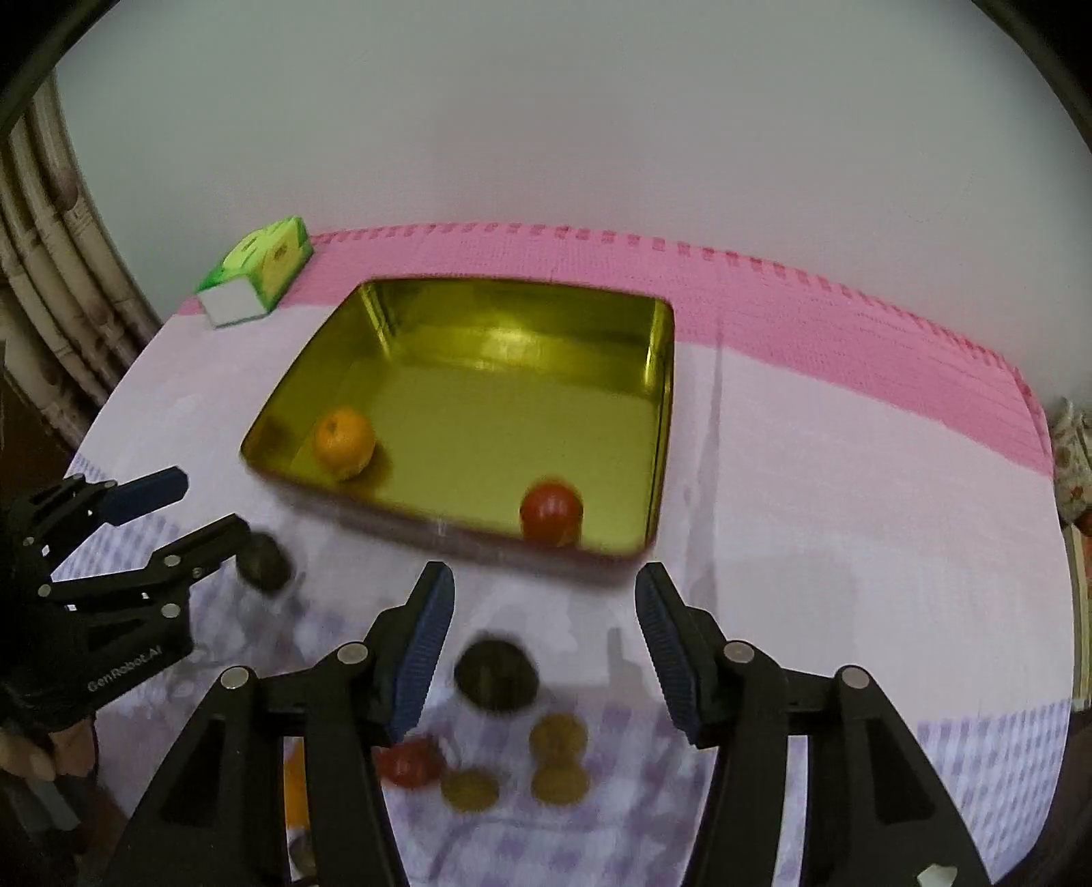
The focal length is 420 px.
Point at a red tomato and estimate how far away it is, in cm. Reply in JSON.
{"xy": [551, 512], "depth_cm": 20.2}
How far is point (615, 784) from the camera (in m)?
0.152
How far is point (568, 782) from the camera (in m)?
0.141
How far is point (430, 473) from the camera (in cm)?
24.8
